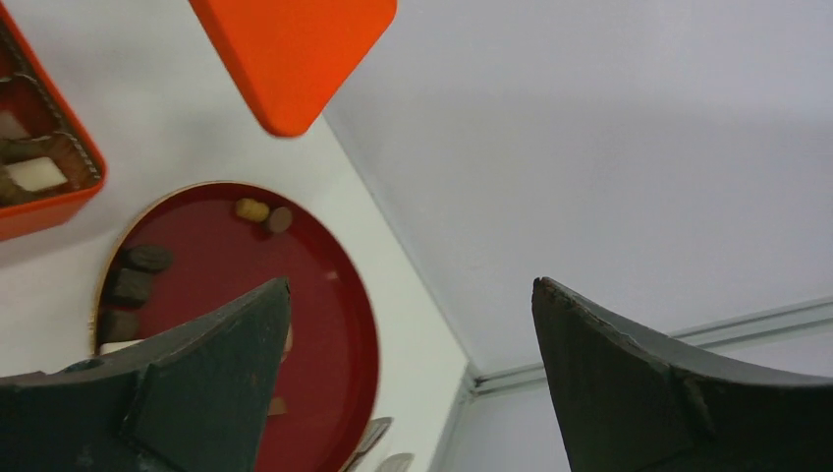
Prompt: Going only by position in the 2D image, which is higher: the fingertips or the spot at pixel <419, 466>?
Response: The fingertips

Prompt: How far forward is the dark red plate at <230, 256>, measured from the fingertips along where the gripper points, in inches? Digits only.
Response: 6.5

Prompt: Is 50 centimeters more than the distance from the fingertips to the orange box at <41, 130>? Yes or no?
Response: Yes

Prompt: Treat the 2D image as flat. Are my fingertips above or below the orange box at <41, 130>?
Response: Below

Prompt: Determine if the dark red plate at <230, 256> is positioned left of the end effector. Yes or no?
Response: Yes

